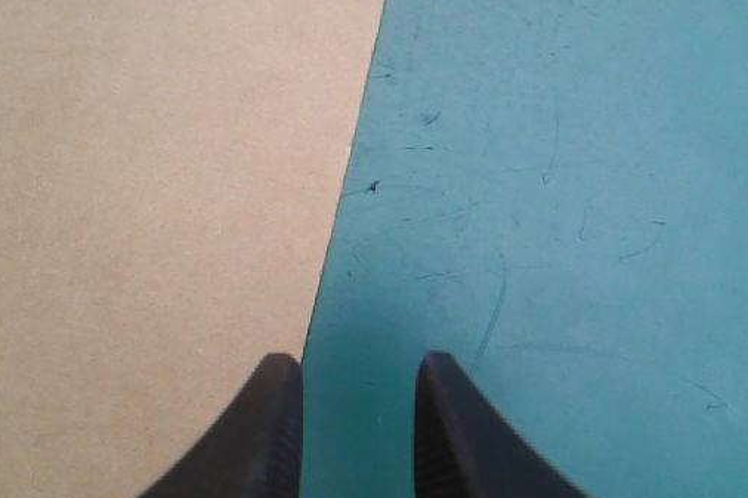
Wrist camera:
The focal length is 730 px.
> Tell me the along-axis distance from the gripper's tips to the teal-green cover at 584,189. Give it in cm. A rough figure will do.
15 centimeters
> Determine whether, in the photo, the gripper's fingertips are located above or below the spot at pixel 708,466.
above
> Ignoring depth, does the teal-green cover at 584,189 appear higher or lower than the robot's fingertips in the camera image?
higher
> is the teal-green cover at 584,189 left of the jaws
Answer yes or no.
no
